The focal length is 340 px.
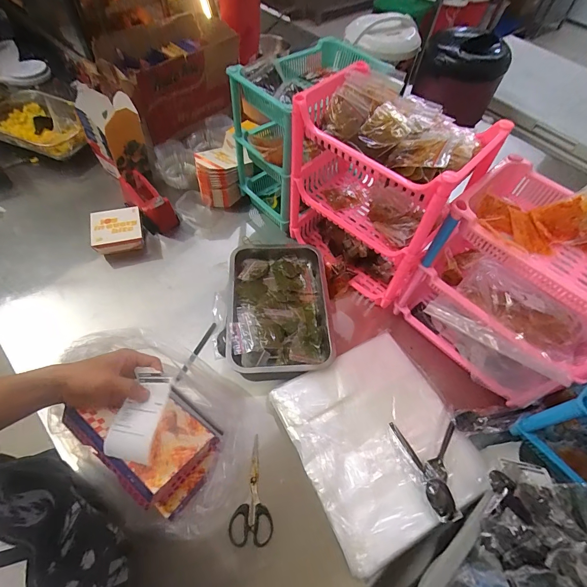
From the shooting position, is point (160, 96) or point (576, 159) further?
point (576, 159)

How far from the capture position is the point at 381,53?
45.35 inches

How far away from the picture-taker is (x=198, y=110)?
107.7 cm

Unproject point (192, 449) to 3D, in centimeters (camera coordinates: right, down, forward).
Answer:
(-14.1, 21.7, 46.9)

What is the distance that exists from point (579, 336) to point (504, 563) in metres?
0.359

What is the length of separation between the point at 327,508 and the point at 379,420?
0.167m

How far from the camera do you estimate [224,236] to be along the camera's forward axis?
37.26 inches

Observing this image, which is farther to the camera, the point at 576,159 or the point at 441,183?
the point at 576,159

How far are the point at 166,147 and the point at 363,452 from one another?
97.9 centimetres

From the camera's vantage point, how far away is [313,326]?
72.3 cm

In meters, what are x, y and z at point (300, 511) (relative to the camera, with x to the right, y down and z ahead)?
(0.014, 0.420, 0.649)

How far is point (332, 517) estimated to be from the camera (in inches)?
20.71

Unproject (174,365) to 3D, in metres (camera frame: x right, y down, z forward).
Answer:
(-0.217, 0.132, 0.615)

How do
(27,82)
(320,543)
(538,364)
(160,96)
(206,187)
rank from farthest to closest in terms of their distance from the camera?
(27,82), (160,96), (206,187), (320,543), (538,364)

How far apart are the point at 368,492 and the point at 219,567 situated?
0.327 metres

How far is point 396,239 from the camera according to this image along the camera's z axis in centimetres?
63.3

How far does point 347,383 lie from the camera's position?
2.142 feet

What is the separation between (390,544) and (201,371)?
0.412 m

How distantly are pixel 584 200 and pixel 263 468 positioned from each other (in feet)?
2.388

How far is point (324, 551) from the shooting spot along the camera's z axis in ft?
1.995

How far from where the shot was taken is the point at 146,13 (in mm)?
1080

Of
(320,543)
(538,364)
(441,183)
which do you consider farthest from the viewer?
(320,543)

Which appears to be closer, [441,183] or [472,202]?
[441,183]
